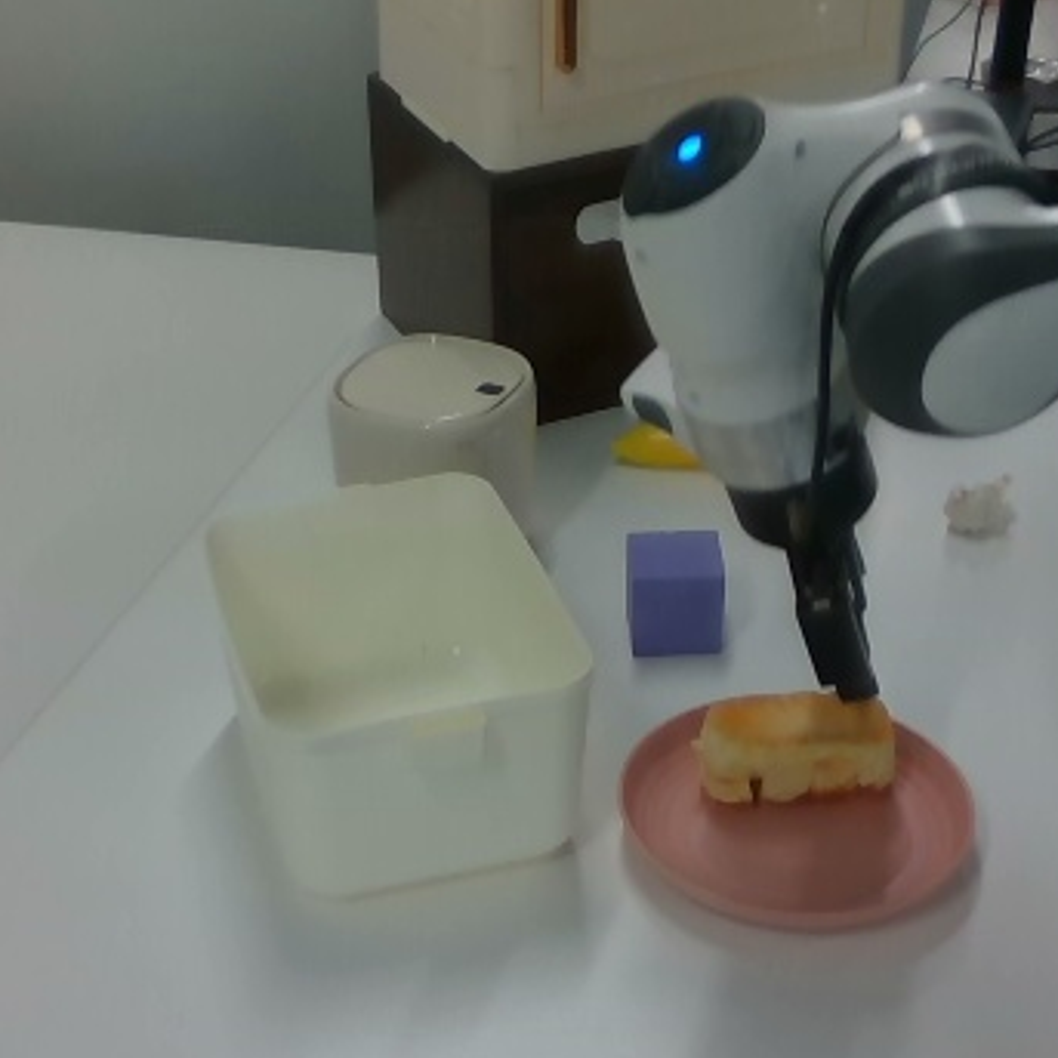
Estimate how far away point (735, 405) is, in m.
0.90
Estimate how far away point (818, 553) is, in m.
0.98
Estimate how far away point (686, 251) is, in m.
0.83
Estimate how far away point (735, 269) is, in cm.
83.5
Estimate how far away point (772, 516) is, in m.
0.96
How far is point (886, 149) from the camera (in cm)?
82.9
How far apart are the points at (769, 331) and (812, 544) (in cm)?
15.0
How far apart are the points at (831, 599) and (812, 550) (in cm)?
2.9
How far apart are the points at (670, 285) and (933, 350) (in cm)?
12.9
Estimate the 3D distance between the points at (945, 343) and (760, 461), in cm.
16.0
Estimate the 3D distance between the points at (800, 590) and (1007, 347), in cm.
25.9
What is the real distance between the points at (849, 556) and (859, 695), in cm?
8.4
